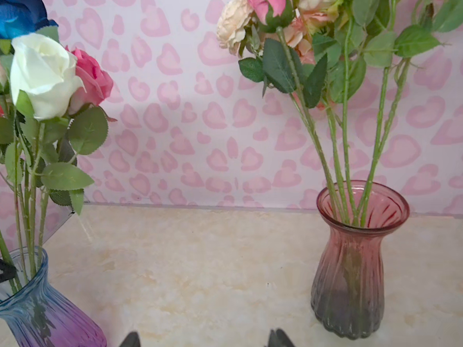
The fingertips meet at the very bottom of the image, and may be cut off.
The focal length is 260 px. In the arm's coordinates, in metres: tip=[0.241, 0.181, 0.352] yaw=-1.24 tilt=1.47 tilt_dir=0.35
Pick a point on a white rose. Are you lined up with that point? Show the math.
White rose: at (42, 68)
Spot straight below the gripper: below the image
Offset right in the image ~ -0.099 m
Offset up in the image ~ 0.158 m
Image right, in the arm's axes = (cos(yaw), sin(yaw)) = (cos(-1.24), sin(-1.24)) = (0.325, -0.946)
Image up, in the arm's axes = (-sin(yaw), cos(yaw)) = (0.946, 0.325)
Move = offset right * image right + offset up * image up = -0.099 * (0.325, -0.946) + 0.158 * (0.946, 0.325) = (0.117, 0.145) m
Goal = tip + move = (0.241, 0.181) + (0.117, 0.145) = (0.358, 0.326) m
Distance to move = sqrt(0.117**2 + 0.145**2) = 0.186 m
Lined up (within 0.02 m)? 0.186 >= 0.02, so no
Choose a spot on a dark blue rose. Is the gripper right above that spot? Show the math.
Dark blue rose: at (11, 15)
Spot straight below the gripper: below the image
Offset right in the image ~ -0.149 m
Offset up in the image ~ 0.237 m
Image right, in the arm's axes = (cos(yaw), sin(yaw)) = (cos(-1.24), sin(-1.24)) = (0.325, -0.946)
Image up, in the arm's axes = (-sin(yaw), cos(yaw)) = (0.946, 0.325)
Move = offset right * image right + offset up * image up = -0.149 * (0.325, -0.946) + 0.237 * (0.946, 0.325) = (0.176, 0.218) m
Goal = tip + move = (0.241, 0.181) + (0.176, 0.218) = (0.417, 0.399) m
Distance to move = sqrt(0.176**2 + 0.218**2) = 0.280 m
Lined up (within 0.02 m)? 0.280 >= 0.02, so no
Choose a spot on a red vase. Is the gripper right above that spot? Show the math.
Red vase: at (347, 301)
Spot straight below the gripper: below the image
Offset right in the image ~ 0.159 m
Offset up in the image ~ 0.184 m
Image right, in the arm's axes = (cos(yaw), sin(yaw)) = (cos(-1.24), sin(-1.24)) = (0.325, -0.946)
Image up, in the arm's axes = (-sin(yaw), cos(yaw)) = (0.946, 0.325)
Move = offset right * image right + offset up * image up = 0.159 * (0.325, -0.946) + 0.184 * (0.946, 0.325) = (0.226, -0.091) m
Goal = tip + move = (0.241, 0.181) + (0.226, -0.091) = (0.467, 0.090) m
Distance to move = sqrt(0.226**2 + (-0.091)**2) = 0.244 m
Lined up (within 0.02 m)? 0.244 >= 0.02, so no
